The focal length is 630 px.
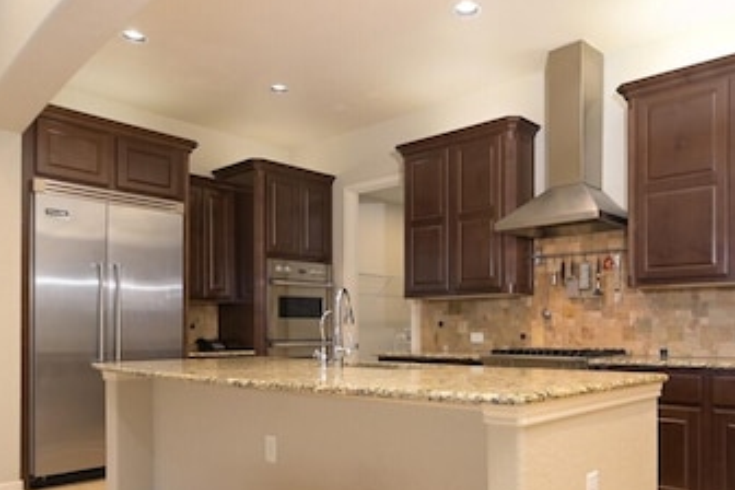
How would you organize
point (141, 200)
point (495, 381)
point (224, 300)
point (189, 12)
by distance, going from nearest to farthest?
1. point (495, 381)
2. point (189, 12)
3. point (141, 200)
4. point (224, 300)

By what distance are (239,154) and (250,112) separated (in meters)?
0.79

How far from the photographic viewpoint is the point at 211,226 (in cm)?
589

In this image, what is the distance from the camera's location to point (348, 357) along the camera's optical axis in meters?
3.67

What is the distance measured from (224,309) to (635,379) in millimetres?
4725

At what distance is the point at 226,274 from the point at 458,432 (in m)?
4.21

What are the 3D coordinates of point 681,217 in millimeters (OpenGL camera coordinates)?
(1893, 158, -3648)

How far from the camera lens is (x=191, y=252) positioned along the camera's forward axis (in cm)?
573

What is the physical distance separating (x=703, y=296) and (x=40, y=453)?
4.51m

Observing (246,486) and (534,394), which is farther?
(246,486)

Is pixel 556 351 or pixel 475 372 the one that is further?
pixel 556 351

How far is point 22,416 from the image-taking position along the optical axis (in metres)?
4.35

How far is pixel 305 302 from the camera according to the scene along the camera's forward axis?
6.09 meters

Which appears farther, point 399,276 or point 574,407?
point 399,276

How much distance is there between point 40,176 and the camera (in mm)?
4629

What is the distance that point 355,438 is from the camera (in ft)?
7.86

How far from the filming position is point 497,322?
496 centimetres

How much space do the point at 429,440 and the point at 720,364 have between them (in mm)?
1955

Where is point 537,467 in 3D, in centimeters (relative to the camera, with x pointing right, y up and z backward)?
(47, -62, -164)

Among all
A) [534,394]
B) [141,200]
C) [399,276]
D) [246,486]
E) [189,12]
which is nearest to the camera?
[534,394]

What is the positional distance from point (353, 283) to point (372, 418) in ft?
12.7

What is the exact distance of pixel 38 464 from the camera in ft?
14.2

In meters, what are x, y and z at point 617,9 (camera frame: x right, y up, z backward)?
(1.53, 1.40, -3.87)
